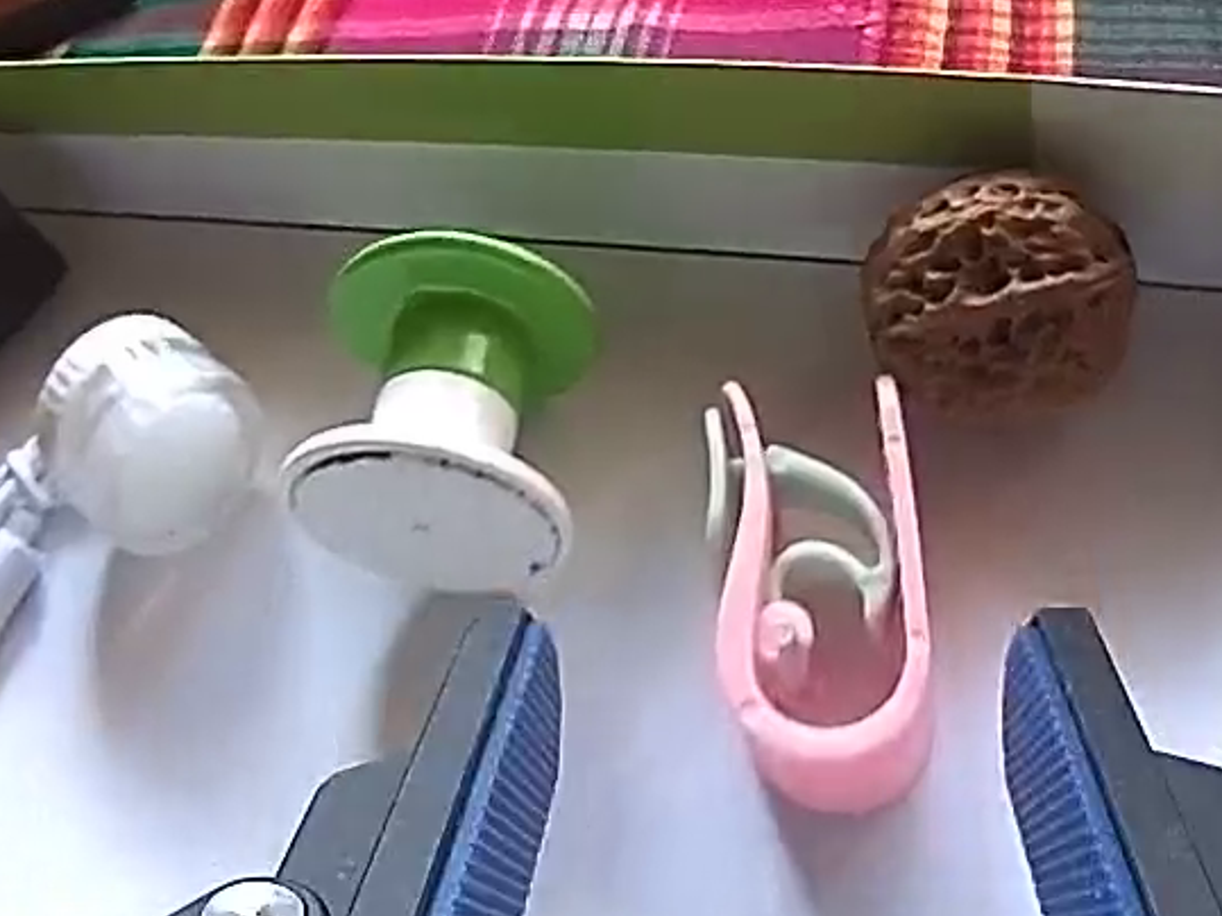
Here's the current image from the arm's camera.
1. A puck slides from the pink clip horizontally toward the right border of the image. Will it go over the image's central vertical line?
no
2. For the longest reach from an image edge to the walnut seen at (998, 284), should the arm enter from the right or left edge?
left
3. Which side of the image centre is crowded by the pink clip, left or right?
right
